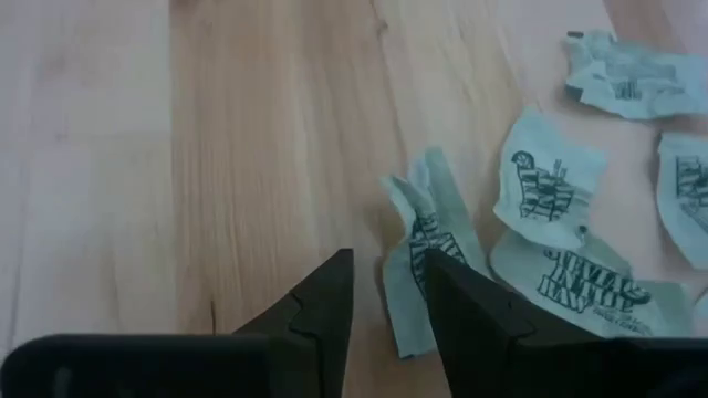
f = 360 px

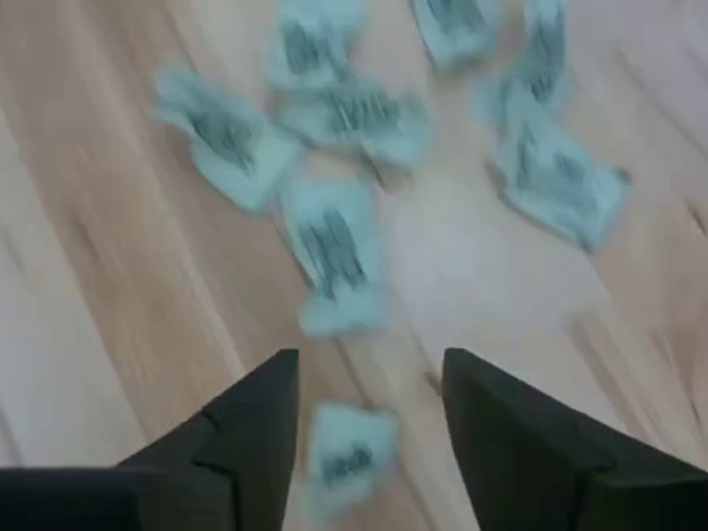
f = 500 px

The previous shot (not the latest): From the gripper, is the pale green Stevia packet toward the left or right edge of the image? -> right
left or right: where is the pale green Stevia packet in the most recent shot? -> left
